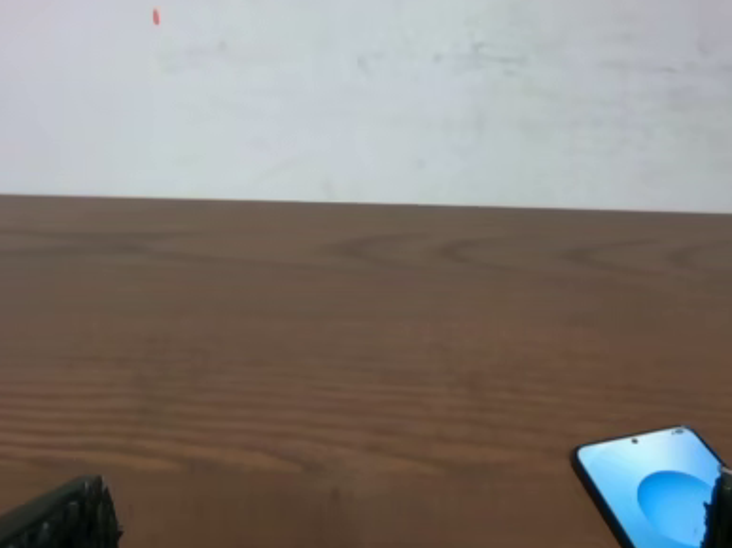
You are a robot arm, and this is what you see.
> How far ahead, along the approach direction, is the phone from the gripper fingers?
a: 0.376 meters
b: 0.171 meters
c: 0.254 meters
b
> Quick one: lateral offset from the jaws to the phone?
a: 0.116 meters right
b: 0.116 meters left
a
